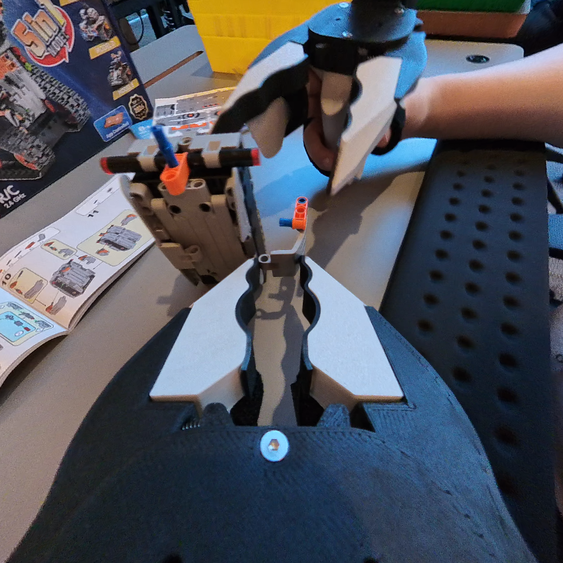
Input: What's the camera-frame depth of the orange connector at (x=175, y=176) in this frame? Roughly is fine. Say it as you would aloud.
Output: ten centimetres
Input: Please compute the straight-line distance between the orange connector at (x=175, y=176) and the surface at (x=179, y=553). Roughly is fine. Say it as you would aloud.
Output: twelve centimetres
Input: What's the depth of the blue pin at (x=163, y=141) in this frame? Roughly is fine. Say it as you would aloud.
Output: ten centimetres
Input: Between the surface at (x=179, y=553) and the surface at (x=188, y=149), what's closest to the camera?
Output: the surface at (x=179, y=553)
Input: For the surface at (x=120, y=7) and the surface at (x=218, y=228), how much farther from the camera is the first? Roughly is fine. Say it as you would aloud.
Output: one hundred twenty centimetres
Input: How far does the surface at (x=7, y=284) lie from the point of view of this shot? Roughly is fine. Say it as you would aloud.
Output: twenty-two centimetres
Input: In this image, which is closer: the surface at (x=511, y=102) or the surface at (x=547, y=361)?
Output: the surface at (x=547, y=361)
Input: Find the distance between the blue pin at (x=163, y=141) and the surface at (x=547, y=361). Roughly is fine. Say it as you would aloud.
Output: twenty-four centimetres
